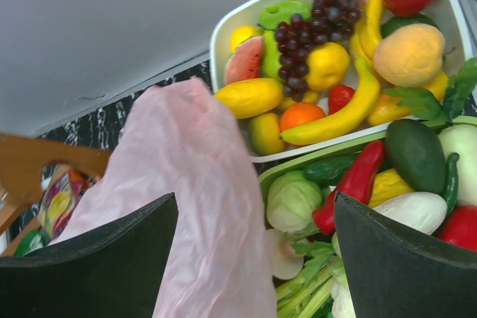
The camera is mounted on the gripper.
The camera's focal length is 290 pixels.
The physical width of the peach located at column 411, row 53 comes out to 8 centimeters.
